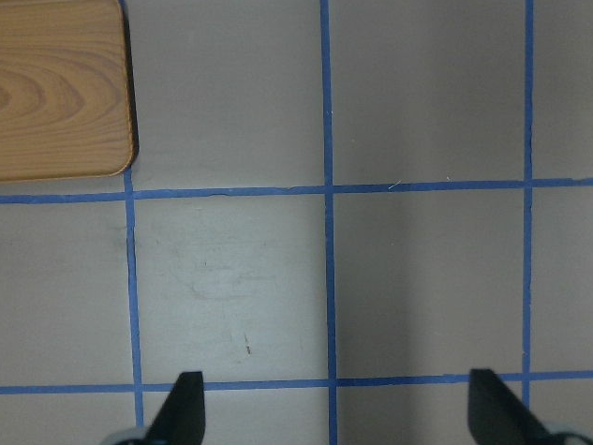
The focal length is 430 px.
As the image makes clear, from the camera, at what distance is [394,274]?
0.527 m

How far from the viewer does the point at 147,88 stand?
51.6cm

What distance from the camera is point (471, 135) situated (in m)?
0.516

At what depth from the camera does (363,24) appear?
0.509m

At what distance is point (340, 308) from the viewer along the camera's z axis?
0.530 meters

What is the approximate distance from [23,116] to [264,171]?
0.963ft

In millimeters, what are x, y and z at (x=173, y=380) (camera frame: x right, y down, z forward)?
(-152, 196, 537)

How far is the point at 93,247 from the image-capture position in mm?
528

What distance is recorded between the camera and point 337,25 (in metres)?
0.509

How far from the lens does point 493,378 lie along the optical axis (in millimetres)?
135

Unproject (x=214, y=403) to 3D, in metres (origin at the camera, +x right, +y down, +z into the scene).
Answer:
(-0.101, 0.225, 0.539)

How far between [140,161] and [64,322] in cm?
22.0

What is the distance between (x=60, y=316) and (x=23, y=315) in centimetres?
4.5

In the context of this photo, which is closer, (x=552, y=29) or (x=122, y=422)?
(x=552, y=29)

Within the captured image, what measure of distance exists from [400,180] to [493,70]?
0.554ft

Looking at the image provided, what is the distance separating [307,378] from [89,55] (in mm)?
469

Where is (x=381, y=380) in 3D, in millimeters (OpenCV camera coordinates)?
(106, 196, 535)

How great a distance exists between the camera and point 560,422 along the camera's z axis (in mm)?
536
